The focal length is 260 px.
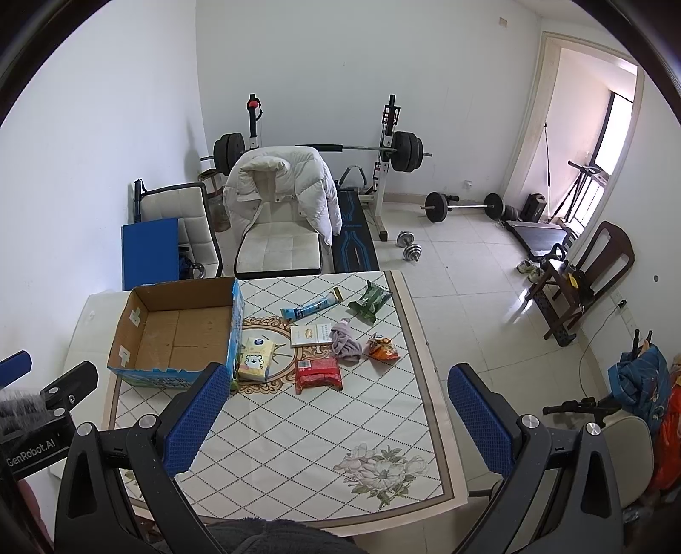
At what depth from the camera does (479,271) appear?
186.7 centimetres

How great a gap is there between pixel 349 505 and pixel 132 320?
0.70 meters

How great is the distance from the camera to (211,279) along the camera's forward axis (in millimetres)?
606

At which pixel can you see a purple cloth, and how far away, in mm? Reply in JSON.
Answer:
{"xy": [347, 341], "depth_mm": 593}

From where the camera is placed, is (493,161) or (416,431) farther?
(493,161)

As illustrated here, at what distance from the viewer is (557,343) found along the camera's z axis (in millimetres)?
1436

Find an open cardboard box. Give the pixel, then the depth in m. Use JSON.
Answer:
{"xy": [178, 336], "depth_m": 0.607}

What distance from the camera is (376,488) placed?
41.2 centimetres

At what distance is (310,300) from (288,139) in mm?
1735

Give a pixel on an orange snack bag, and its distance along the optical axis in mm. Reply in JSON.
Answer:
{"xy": [381, 347], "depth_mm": 596}

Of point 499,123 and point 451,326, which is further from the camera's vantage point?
point 499,123

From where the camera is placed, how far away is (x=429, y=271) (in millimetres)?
1836

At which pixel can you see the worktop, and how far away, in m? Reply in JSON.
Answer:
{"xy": [297, 434], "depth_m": 0.486}

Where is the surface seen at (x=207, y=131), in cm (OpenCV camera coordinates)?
(-108.0, -131.2, 170.8)

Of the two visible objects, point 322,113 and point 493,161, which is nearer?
point 322,113

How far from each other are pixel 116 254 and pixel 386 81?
211.5 cm

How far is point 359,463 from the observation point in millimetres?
449

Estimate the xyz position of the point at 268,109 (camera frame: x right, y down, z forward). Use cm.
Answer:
(-53.5, -139.9, 166.3)

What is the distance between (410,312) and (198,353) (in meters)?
0.57

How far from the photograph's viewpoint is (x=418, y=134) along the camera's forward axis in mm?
1919

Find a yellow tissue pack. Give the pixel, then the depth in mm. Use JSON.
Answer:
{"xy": [255, 362], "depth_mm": 542}

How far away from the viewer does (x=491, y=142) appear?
6.349 feet

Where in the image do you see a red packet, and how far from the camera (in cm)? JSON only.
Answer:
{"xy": [319, 374], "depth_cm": 55.4}
